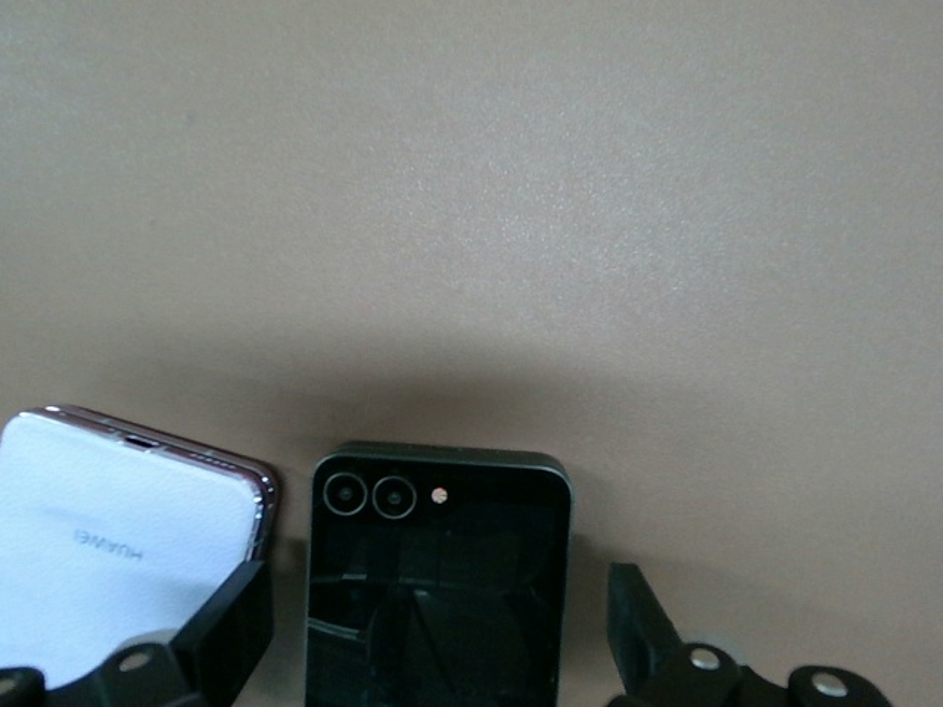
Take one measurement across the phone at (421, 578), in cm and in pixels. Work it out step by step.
Actual size: about 6.9 cm
Endpoints: (308, 573), (564, 585)
Size in the image = sqrt((564 - 308)^2 + (585 - 573)^2) = 256 px
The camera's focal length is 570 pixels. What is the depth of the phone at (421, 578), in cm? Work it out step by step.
Depth = focal length * actual size / size in the image = 570 * 6.9 / 256 = 15.4 cm
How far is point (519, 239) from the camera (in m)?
0.159
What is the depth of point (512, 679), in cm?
15.5
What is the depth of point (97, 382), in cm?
16.7
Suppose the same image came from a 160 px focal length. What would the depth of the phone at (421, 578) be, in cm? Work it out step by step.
Depth = focal length * actual size / size in the image = 160 * 6.9 / 256 = 4.3 cm
